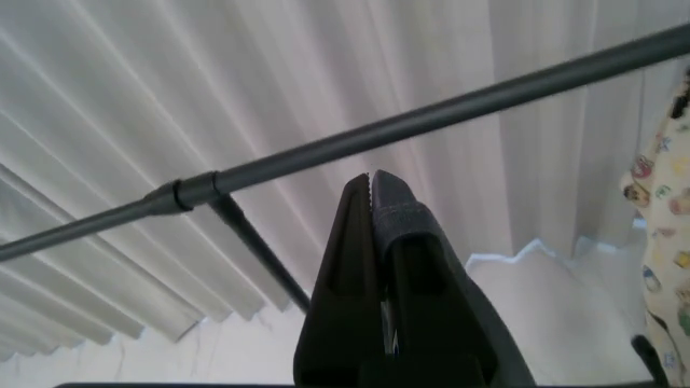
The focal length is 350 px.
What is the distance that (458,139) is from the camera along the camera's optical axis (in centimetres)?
102.1

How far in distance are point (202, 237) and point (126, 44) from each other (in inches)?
26.54

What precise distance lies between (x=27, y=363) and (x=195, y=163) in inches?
71.00

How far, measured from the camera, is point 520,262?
132.7cm

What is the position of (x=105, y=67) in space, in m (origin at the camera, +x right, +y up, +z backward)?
(-0.576, 0.320, -0.859)

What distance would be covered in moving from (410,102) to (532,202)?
59.3 cm

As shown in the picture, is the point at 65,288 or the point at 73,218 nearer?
the point at 73,218

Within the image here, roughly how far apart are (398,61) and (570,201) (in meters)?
0.724

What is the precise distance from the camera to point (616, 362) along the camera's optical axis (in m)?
1.024

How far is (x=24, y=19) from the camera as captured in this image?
773 mm

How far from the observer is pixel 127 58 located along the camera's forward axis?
835 mm

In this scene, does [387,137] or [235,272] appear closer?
[387,137]

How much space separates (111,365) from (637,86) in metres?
2.327

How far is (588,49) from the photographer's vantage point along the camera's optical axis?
821 mm

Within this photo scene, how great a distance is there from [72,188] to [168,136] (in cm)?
38.4

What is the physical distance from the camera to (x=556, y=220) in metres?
1.198

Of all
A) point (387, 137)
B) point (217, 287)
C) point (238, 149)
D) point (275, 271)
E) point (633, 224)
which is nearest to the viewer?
point (387, 137)

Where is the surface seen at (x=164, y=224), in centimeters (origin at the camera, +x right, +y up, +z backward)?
(-60.1, -9.6, -120.5)

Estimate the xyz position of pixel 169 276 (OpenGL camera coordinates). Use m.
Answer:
(-0.680, -0.321, -1.408)

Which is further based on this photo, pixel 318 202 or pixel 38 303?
pixel 38 303

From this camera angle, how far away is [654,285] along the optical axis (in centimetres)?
55.4

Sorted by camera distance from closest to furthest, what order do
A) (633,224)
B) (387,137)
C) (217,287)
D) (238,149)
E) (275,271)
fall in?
(387,137)
(275,271)
(238,149)
(633,224)
(217,287)

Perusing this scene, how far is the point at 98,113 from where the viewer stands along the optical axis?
92.3 cm
